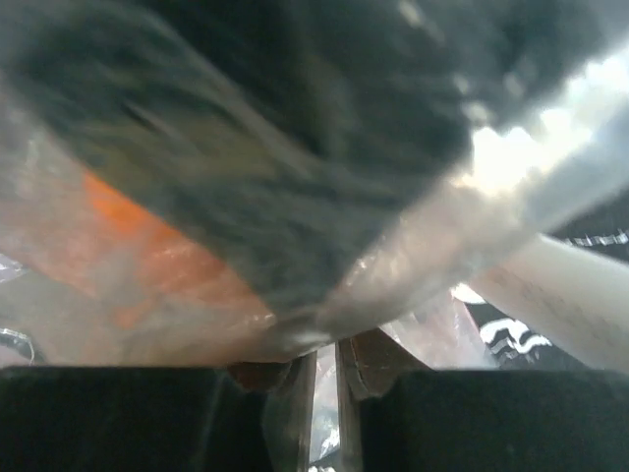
Which one is closer to the lens, point (483, 400) or point (503, 361), in this image? Tell me briefly.
Point (483, 400) is nearer.
How far away does point (514, 285) sit from the point where this was shot? Tell me briefly.
About 10.9cm from the camera.
Compared to point (585, 381), how much farther from the lens is point (588, 248)? Tell me briefly.
The gap is 18.1cm.
From the camera, how far is point (603, 347)? Tell me briefly.
8.6cm.
